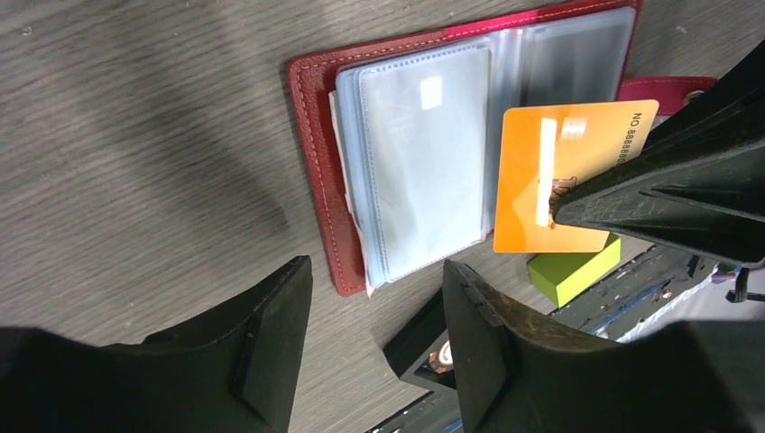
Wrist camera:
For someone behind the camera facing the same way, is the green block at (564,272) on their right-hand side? Yes
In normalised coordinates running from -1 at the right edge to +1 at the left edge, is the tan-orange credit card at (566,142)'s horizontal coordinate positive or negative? Negative
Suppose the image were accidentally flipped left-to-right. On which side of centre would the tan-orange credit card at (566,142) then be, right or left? Left
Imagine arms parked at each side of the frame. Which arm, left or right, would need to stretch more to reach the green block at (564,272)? Left
